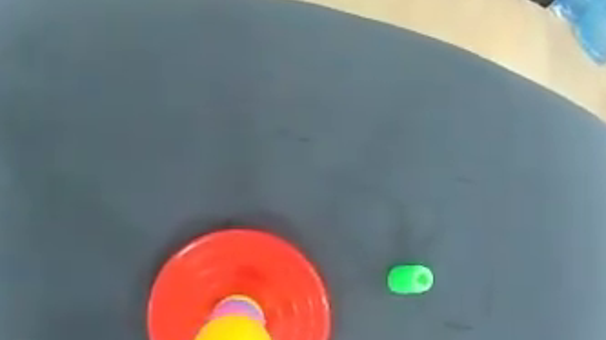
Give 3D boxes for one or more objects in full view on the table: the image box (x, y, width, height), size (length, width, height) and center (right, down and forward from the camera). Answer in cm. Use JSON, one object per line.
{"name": "green cylinder", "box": [386, 264, 47, 31], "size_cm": [2.8, 2.6, 4.7], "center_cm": [10.0, 10.1, 34.4]}

